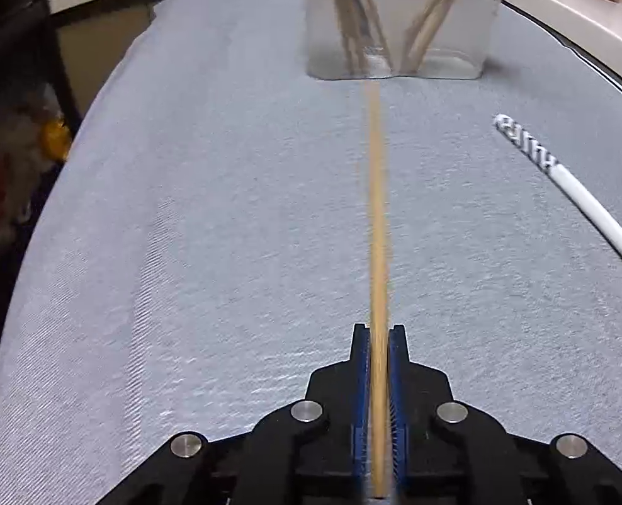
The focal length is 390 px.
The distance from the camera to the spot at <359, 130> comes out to 8.5 inches.
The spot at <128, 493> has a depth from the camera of 2.3 inches.
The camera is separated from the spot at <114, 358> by 5.0 inches.
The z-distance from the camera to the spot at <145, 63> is 12.0 inches.
